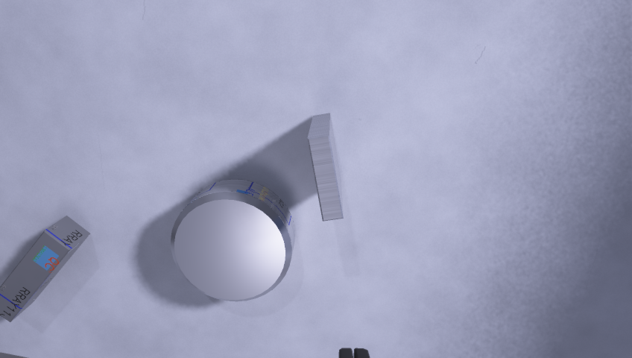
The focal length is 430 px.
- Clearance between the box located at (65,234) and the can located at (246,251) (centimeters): 7 cm
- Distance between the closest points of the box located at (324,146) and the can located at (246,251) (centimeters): 3 cm
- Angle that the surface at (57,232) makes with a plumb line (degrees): 0 degrees
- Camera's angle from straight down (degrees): 18 degrees
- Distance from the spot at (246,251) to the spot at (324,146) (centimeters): 11 cm
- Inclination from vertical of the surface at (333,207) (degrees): 90 degrees
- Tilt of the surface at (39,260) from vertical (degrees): 90 degrees
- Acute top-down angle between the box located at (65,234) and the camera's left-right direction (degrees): 47 degrees
